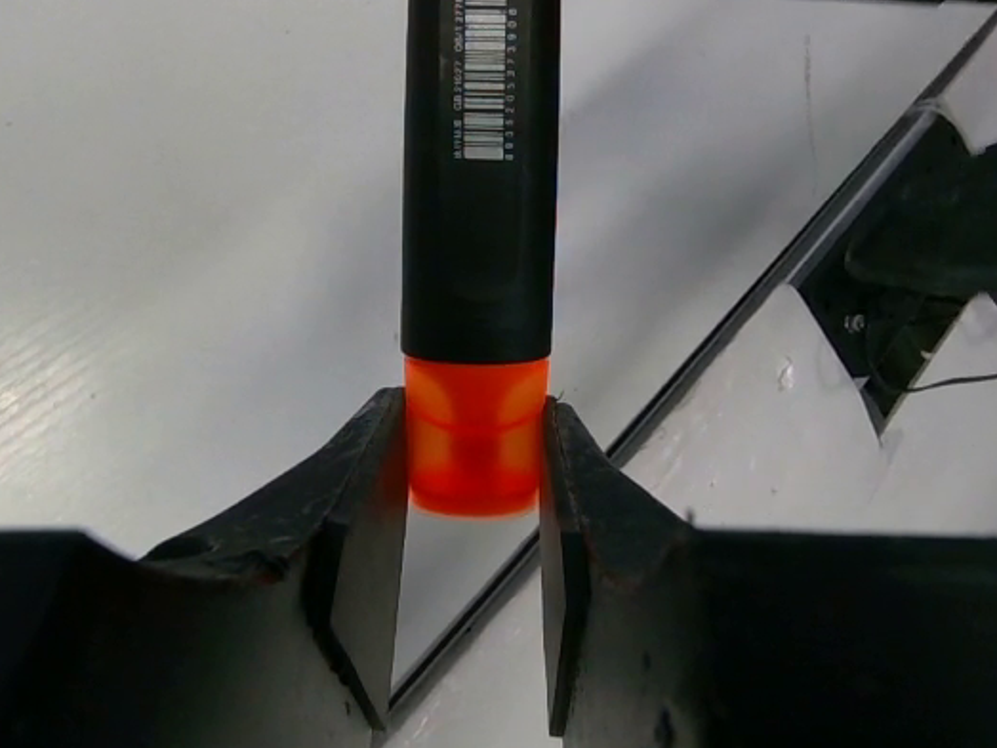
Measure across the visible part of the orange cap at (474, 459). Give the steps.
Real size ≈ 2.8 cm
Edges: (474, 516), (476, 365)
Size in the image = sqrt((476 - 474)^2 + (516 - 365)^2) = 151 px
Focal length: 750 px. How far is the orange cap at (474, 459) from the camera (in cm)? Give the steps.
Distance from the camera = focal length * real size / size in the image = 750 * 2.8 / 151 = 13.9 cm
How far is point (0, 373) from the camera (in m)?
0.253
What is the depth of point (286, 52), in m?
0.309
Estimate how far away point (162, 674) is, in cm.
5.0
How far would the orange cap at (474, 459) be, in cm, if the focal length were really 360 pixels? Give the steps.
Distance from the camera = focal length * real size / size in the image = 360 * 2.8 / 151 = 6.7 cm
